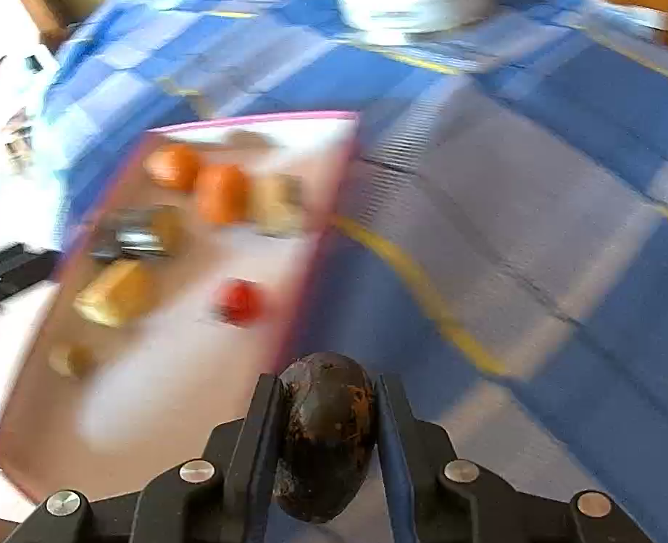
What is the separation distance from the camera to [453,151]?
277 millimetres

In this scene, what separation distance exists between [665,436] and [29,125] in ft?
7.514

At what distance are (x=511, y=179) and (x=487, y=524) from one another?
9.39 inches

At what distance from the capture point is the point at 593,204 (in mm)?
239

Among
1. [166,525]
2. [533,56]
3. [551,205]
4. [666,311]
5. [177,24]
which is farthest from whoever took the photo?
[177,24]

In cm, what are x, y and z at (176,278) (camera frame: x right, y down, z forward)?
(-10.6, 0.5, 28.7)

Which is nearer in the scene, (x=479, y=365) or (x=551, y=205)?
(x=479, y=365)

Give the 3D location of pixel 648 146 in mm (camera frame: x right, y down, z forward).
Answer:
(224, -88, 249)

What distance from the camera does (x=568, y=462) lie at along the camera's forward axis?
6.74 inches

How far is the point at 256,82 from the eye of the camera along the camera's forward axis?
1.358 feet

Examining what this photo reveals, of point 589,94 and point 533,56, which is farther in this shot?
point 533,56

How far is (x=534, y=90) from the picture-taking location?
298 millimetres

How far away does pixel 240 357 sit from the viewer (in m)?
0.240

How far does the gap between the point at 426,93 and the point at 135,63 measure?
19.01 inches

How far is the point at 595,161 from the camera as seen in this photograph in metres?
0.254

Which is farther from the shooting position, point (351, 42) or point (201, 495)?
point (351, 42)

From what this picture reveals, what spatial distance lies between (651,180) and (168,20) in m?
0.754

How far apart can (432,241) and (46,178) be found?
49.3 cm

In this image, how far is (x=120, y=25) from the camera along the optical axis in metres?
0.726

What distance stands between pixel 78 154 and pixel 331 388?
454mm

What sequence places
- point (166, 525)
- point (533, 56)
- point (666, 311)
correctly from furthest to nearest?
point (533, 56) > point (666, 311) > point (166, 525)

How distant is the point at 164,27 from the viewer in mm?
640

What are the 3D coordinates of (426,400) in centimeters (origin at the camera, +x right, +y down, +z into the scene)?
(4.5, 6.2, 20.5)
